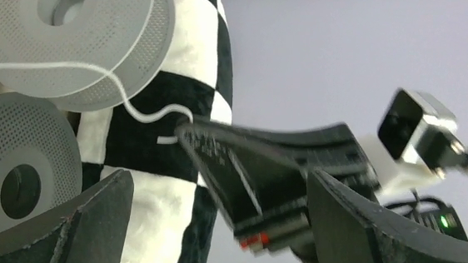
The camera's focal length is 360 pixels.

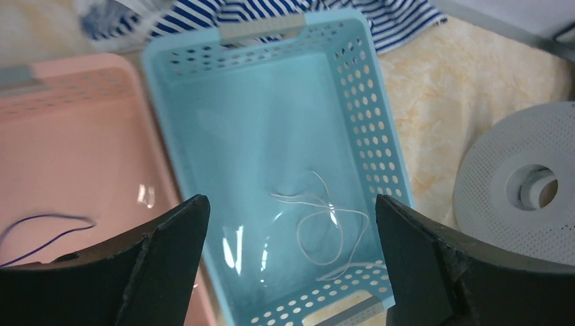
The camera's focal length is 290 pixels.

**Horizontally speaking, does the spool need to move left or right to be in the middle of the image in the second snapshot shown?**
left

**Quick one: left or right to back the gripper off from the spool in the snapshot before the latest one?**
right

